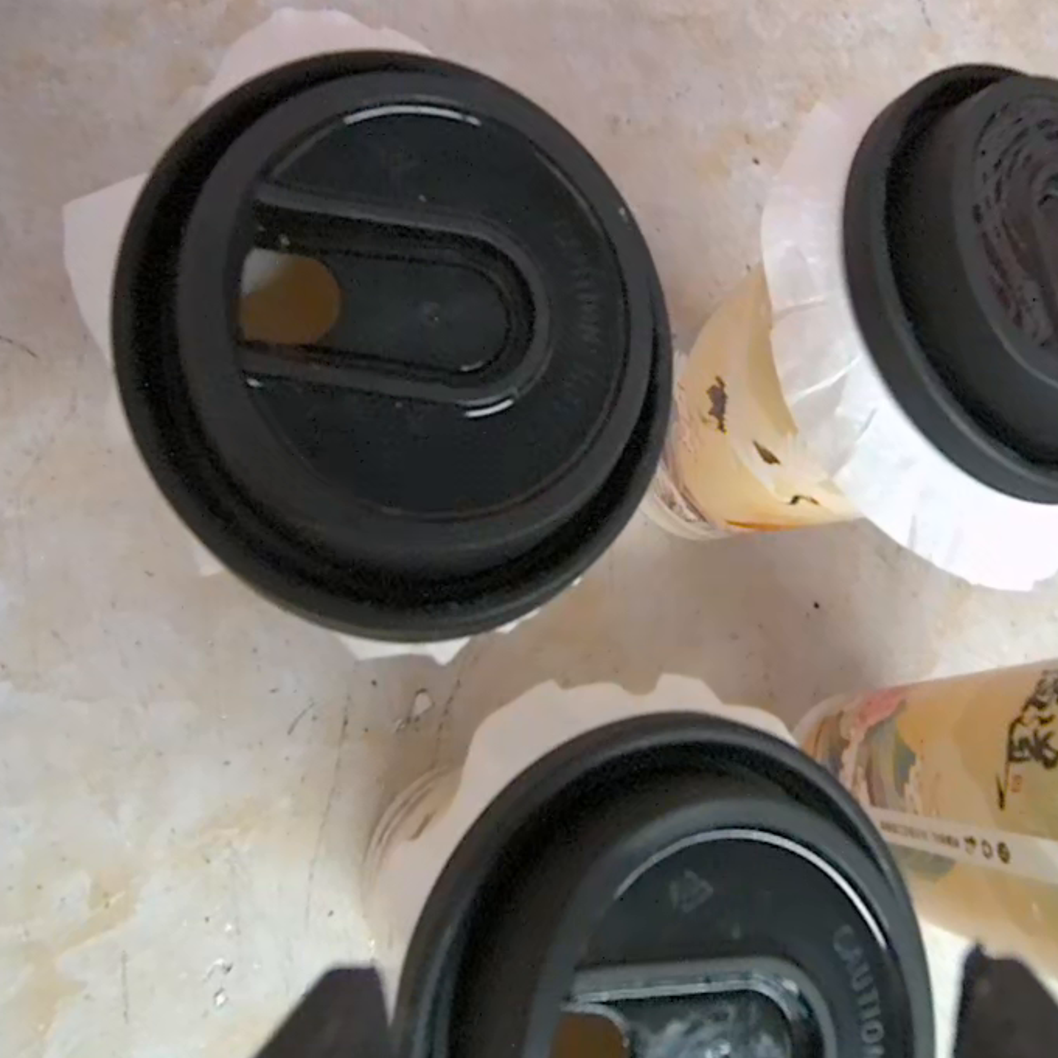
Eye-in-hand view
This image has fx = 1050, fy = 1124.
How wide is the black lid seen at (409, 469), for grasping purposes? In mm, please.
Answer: 88
